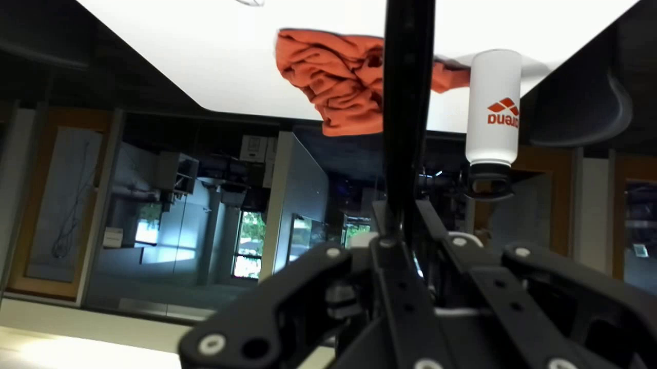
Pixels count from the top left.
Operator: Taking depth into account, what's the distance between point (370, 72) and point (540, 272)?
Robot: 647 millimeters
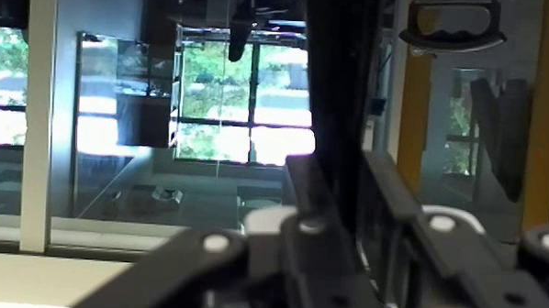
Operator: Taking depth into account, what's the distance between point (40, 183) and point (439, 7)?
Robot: 3466 millimeters
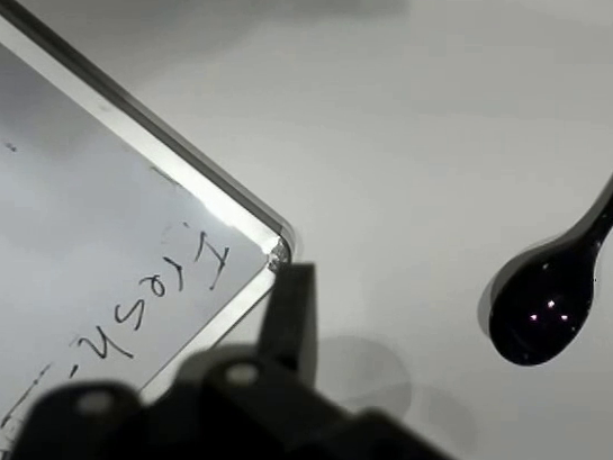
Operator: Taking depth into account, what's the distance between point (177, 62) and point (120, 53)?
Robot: 28 millimeters
